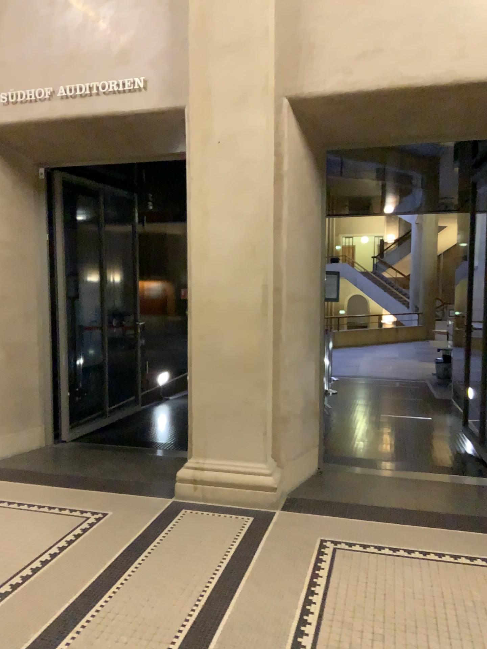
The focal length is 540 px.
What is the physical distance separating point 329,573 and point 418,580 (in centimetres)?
43

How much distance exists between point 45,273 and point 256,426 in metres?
2.46

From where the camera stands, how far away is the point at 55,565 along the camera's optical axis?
9.25 ft

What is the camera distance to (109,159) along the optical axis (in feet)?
15.0

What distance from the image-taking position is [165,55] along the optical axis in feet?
12.7

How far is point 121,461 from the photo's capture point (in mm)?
4480

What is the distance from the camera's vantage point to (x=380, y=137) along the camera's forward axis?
390 centimetres

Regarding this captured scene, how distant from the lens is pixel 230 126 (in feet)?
11.7

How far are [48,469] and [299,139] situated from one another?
10.3 ft

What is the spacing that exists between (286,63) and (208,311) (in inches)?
68.4

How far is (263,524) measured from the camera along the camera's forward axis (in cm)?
329

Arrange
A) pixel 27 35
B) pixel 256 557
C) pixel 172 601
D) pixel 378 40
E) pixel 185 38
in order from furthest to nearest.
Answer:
pixel 27 35
pixel 185 38
pixel 378 40
pixel 256 557
pixel 172 601

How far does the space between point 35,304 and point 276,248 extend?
7.83ft

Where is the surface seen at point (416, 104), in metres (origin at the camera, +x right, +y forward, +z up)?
(1.13, 3.55, 1.40)

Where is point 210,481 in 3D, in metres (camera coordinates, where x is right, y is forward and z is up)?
(-0.22, 3.70, -1.12)

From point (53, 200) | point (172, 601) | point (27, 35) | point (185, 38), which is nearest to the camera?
point (172, 601)

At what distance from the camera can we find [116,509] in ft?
11.5

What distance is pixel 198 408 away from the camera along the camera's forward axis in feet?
12.4

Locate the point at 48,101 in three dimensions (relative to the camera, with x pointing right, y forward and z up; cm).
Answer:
(-148, 412, 164)

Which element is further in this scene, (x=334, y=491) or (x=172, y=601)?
(x=334, y=491)

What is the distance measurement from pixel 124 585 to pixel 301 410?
1827mm

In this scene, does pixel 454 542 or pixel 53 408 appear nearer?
pixel 454 542
